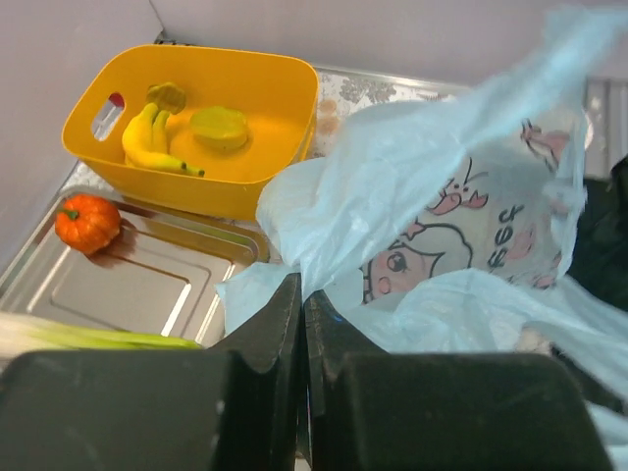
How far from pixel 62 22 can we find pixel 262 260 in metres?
0.47

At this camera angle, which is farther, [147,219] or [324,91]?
[324,91]

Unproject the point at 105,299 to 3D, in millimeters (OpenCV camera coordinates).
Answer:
(-261, 79, 498)

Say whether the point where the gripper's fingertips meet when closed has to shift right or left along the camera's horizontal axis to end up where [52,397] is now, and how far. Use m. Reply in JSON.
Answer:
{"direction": "left", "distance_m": 0.020}

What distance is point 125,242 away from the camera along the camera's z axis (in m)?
0.53

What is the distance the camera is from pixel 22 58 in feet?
1.72

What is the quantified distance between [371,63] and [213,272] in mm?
452

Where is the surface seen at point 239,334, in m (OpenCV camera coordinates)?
(-0.015, 0.022, 0.089)

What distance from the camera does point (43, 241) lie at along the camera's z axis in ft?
1.80

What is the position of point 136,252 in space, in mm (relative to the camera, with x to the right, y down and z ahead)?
(-232, 19, 525)

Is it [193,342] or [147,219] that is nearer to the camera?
[193,342]

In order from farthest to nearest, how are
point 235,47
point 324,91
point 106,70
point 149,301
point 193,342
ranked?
point 235,47, point 324,91, point 106,70, point 149,301, point 193,342

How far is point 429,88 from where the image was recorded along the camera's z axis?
24.46 inches

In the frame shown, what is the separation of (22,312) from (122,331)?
0.490ft

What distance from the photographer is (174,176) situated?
431 mm

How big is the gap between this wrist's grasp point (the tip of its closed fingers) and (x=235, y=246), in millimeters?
376

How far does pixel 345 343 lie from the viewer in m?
0.08

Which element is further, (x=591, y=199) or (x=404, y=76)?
(x=404, y=76)

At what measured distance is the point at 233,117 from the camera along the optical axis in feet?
1.85

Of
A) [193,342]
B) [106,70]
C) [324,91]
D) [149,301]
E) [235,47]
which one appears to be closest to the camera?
[193,342]

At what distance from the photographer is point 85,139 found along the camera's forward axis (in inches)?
20.10

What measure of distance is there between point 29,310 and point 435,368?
0.60 m

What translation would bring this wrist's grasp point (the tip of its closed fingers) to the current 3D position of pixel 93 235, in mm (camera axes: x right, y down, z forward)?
(-275, -23, 348)

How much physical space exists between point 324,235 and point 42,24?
24.96 inches

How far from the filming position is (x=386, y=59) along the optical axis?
651 millimetres

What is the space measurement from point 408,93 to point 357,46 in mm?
127

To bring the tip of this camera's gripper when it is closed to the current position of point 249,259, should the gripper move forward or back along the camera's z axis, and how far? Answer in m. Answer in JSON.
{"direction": "forward", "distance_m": 0.353}
